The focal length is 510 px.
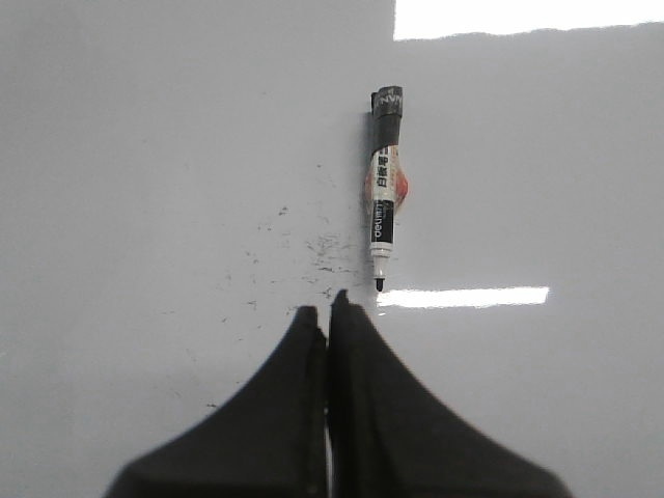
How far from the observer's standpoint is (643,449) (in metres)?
0.318

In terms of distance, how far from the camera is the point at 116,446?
0.325 m

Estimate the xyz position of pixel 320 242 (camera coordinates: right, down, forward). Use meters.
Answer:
(-0.009, 0.011, 0.350)

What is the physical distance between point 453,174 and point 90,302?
0.262m

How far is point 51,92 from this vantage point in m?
0.368

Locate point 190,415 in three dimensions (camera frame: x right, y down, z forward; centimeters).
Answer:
(-9.1, 12.1, 32.8)

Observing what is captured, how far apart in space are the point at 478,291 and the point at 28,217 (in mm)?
311

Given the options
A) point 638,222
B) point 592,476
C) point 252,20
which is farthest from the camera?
point 252,20

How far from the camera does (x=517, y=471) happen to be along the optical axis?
0.061 m

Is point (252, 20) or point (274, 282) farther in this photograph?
point (252, 20)

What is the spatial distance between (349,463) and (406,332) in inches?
10.30

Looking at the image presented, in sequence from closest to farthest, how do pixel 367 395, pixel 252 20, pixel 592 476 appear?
pixel 367 395 → pixel 592 476 → pixel 252 20

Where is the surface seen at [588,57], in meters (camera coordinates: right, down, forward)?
(0.186, -0.122, 0.372)

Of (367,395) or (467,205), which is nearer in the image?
(367,395)

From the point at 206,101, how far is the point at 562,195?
25.9cm

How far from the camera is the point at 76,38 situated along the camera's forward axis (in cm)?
37.6

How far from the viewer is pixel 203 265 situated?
34.7 cm

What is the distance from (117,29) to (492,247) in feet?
1.023

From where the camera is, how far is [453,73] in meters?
0.372

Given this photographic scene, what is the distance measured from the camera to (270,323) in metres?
0.339

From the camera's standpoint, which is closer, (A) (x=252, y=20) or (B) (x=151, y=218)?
(B) (x=151, y=218)

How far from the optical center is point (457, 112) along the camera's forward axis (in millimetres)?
367
